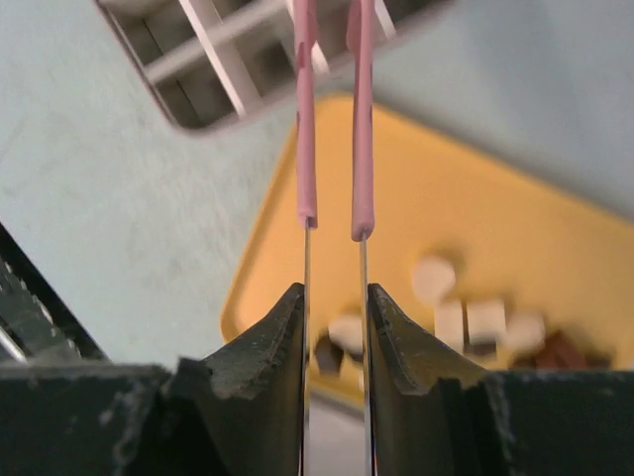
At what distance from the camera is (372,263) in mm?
321

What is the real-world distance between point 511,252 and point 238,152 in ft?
0.694

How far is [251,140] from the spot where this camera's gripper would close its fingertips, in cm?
18.3

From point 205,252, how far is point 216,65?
0.149 m

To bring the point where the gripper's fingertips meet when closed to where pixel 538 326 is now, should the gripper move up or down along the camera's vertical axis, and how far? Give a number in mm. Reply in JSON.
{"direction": "down", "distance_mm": 49}

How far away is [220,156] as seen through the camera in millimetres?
309

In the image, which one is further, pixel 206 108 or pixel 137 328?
pixel 137 328

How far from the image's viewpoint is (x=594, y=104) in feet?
0.884

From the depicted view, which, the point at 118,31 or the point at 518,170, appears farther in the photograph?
the point at 518,170

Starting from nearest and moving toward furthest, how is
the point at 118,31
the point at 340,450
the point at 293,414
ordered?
the point at 293,414 → the point at 118,31 → the point at 340,450

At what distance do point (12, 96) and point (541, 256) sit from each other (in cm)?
39.7

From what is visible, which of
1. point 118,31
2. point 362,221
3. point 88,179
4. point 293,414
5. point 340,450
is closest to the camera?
point 293,414

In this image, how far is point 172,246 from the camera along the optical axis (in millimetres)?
337

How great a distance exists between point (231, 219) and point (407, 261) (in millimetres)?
136

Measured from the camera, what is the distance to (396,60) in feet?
0.901

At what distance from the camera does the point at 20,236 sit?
1.140 ft

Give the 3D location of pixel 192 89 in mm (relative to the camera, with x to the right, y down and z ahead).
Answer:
(-83, -99, 289)

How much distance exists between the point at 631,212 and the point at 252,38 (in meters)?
0.288

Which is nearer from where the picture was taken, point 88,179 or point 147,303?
point 88,179

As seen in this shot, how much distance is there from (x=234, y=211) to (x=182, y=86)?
0.092 metres

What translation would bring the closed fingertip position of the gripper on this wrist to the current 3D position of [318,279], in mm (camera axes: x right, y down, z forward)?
(-5, 14, 182)

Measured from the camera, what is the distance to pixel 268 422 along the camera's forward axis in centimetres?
7.4

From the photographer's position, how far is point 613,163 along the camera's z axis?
0.281m

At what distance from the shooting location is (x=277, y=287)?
33.7 centimetres

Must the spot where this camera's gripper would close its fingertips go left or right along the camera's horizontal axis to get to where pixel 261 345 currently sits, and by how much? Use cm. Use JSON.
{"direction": "left", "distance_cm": 1.8}

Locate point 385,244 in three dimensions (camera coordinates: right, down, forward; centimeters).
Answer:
(5.1, 0.5, 31.5)

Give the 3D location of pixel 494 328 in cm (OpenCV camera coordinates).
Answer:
(13.3, 6.8, 31.2)
